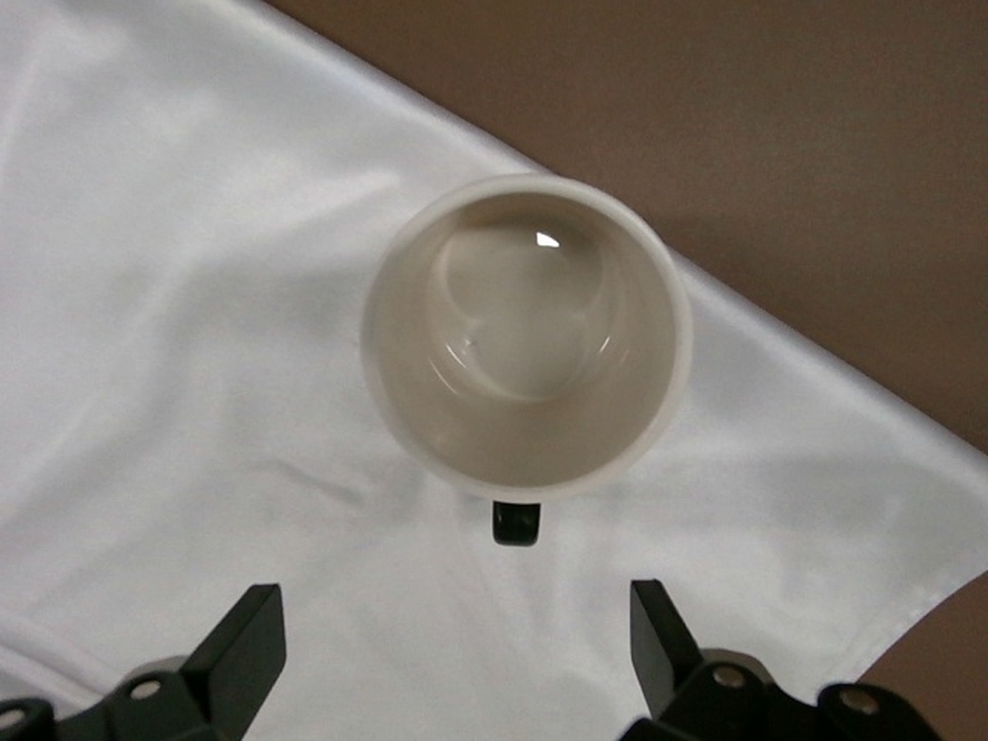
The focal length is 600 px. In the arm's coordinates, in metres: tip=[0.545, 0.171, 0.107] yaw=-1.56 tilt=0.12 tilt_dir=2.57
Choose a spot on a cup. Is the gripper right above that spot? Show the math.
Cup: pixel (527, 332)
Going straight down, the gripper lands at: (479, 490)
Error right in the picture ≈ 0.019 m
Error up in the picture ≈ 0.055 m
Picture right, in the arm's axes = (cos(yaw), sin(yaw)) = (cos(-1.56), sin(-1.56)) = (0.011, -1.000)
Picture up, in the arm's axes = (-sin(yaw), cos(yaw)) = (1.000, 0.011)
Move = error right · picture right + error up · picture up = 0.019 · (0.011, -1.000) + 0.055 · (1.000, 0.011) = (0.055, -0.018) m
New position = tip + move = (0.545, 0.171) + (0.055, -0.018) = (0.600, 0.153) m
Length of the move = √(0.055² + (-0.018)²) = 0.058 m
Lined up (within 0.02 m)? 0.058 ≥ 0.02, so no
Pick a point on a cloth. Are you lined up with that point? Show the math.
Cloth: pixel (210, 170)
Going straight down, the gripper lands at: (479, 490)
Error right in the picture ≈ -0.114 m
Error up in the picture ≈ 0.124 m
Picture right, in the arm's axes = (cos(yaw), sin(yaw)) = (cos(-1.56), sin(-1.56)) = (0.011, -1.000)
Picture up, in the arm's axes = (-sin(yaw), cos(yaw)) = (1.000, 0.011)
Move = error right · picture right + error up · picture up = -0.114 · (0.011, -1.000) + 0.124 · (1.000, 0.011) = (0.123, 0.115) m
New position = tip + move = (0.545, 0.171) + (0.123, 0.115) = (0.668, 0.286) m
Length of the move = √(0.123² + 0.115²) = 0.168 m
Lined up (within 0.02 m)? 0.168 ≥ 0.02, so no
